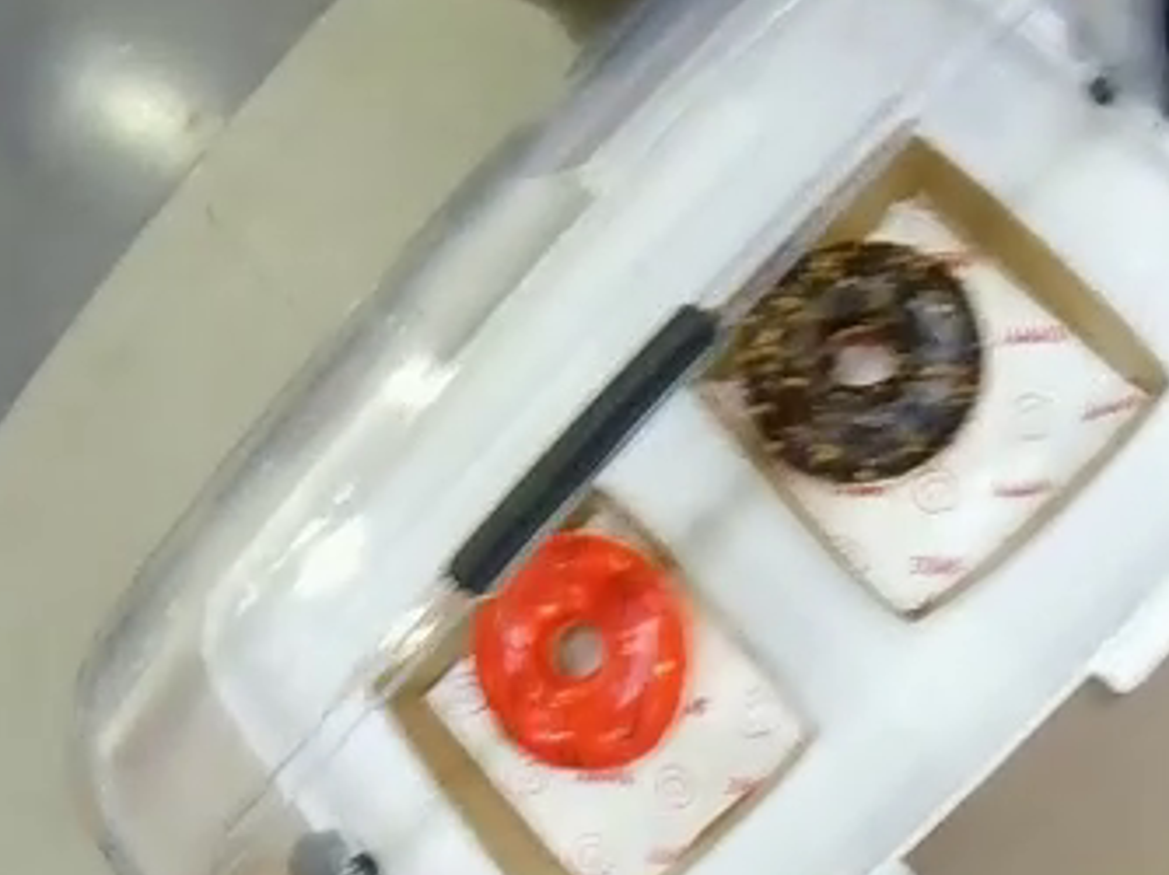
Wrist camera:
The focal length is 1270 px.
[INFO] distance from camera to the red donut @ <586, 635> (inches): 19.2
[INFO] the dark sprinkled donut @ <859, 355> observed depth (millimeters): 469
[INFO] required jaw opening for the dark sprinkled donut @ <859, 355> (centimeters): 9.3
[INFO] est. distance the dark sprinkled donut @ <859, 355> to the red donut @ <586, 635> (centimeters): 15.0
